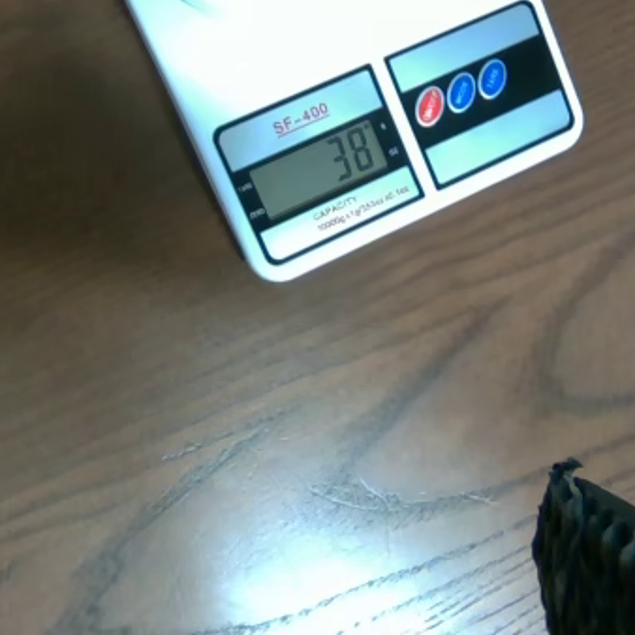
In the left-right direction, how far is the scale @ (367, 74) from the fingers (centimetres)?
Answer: right by 4.3
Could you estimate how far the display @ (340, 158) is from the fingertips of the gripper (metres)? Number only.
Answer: 0.165
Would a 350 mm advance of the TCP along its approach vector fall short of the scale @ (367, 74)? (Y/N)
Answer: N
